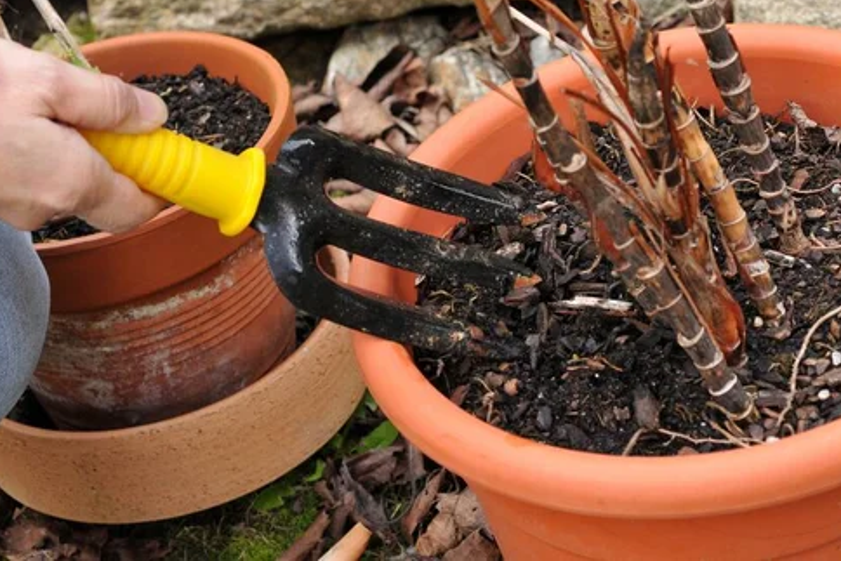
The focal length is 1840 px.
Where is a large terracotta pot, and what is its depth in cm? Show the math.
Pixel: (164, 277)
Edge pixels: (125, 426), (226, 37)
Size in the image = √((226 − 125)² + (426 − 37)²) = 402 px
Actual size ≈ 22.9 cm
Depth = focal length × actual size / size in the image = 1840 × 22.9 / 402 = 104.8 cm
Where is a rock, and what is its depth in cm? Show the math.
Pixel: (383, 44)
Edge pixels: (327, 65), (442, 25)
Size in the image = √((442 − 327)² + (65 − 25)²) = 122 px
Actual size ≈ 9.1 cm
Depth = focal length × actual size / size in the image = 1840 × 9.1 / 122 = 137.2 cm
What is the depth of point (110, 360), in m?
1.038
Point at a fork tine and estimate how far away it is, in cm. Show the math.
Pixel: (369, 306)
Edge pixels: (268, 259), (515, 356)
Size in the image = √((515 − 268)² + (356 − 259)²) = 265 px
Actual size ≈ 12.0 cm
Depth = focal length × actual size / size in the image = 1840 × 12.0 / 265 = 83.3 cm
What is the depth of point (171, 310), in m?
1.031
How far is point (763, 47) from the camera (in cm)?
91.9
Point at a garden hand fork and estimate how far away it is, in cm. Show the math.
Pixel: (324, 221)
Edge pixels: (84, 134), (508, 283)
Size in the image = √((508 − 84)² + (283 − 134)²) = 449 px
Actual size ≈ 20.2 cm
Depth = focal length × actual size / size in the image = 1840 × 20.2 / 449 = 82.8 cm
